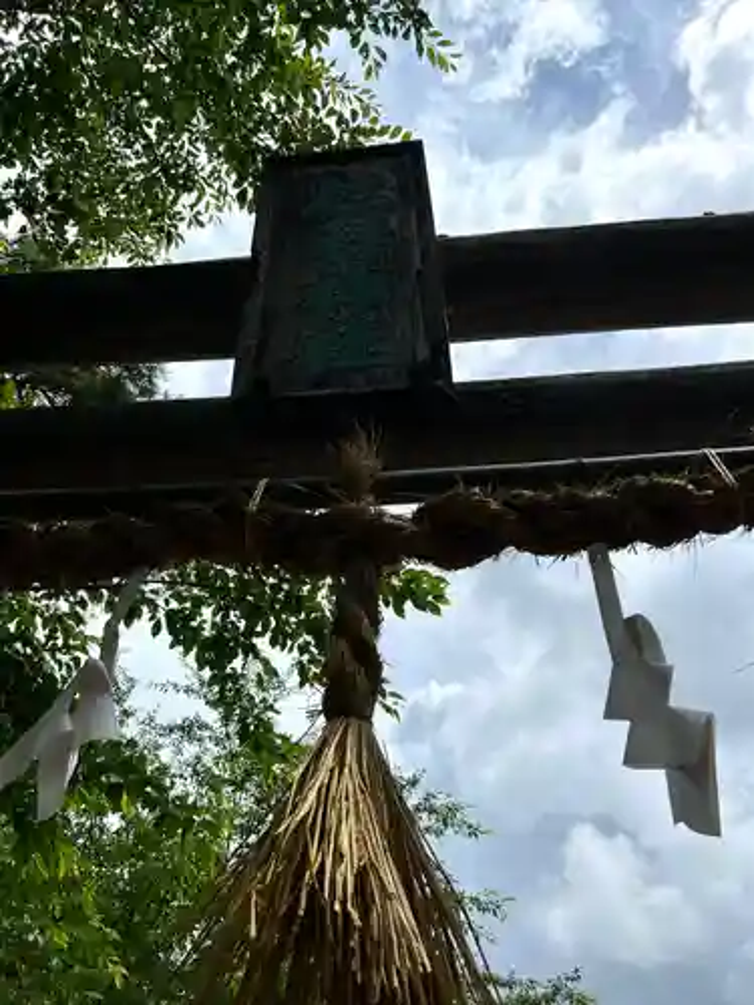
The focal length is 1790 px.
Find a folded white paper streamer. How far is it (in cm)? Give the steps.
Location: (654, 710)
Endpoints: (590, 549), (710, 835)
Apparent span = √((710 - 590)² + (835 - 549)²) = 310 px
Real span ≈ 42.0 cm
Depth = focal length × real span / apparent span = 1790 × 42.0 / 310 = 242.5 cm
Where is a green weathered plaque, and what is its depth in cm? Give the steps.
Location: (344, 278)
Endpoints: (328, 390), (364, 149)
Apparent span = √((364 - 328)² + (390 - 149)²) = 244 px
Real span ≈ 46.9 cm
Depth = focal length × real span / apparent span = 1790 × 46.9 / 244 = 344.1 cm
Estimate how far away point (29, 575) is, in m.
2.64
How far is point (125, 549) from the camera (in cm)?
260.0
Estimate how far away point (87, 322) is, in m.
3.61
